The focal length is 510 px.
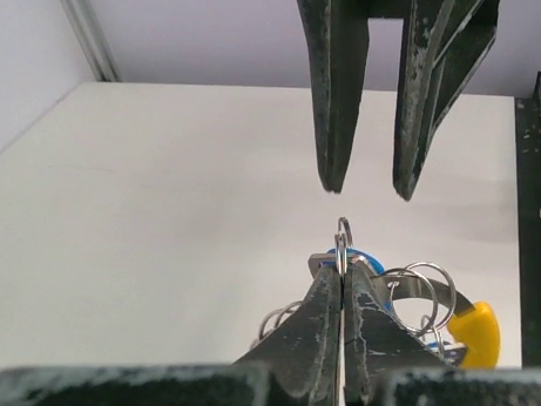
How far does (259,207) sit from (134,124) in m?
0.292

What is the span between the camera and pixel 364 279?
128 mm

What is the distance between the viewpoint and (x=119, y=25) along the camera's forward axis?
2.906 ft

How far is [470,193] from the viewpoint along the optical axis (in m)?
0.540

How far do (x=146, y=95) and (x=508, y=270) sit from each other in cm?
61.8

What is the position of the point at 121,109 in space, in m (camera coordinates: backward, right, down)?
(-0.821, -0.222, -0.142)

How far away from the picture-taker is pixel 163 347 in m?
0.469

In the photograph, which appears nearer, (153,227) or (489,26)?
(489,26)

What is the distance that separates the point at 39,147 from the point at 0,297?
0.281 metres

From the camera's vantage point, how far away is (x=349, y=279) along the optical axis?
0.421 feet

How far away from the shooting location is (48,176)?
71.6cm

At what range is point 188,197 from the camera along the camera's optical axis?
62.6cm

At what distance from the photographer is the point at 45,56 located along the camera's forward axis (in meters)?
0.843

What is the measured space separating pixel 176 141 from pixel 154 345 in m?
0.330

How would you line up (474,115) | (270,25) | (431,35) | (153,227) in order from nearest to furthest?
(431,35)
(153,227)
(474,115)
(270,25)

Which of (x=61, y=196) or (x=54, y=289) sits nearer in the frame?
(x=54, y=289)

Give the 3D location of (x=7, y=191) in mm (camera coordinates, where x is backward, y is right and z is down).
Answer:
(-707, -332, -13)

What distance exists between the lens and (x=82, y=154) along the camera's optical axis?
0.742 metres

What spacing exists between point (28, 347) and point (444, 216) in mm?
424

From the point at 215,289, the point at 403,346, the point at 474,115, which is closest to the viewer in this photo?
the point at 403,346

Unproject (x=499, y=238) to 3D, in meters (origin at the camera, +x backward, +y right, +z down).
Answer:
(-0.482, 0.231, 0.036)

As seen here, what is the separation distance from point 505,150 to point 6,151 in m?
0.685

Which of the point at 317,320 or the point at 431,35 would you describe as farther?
the point at 431,35
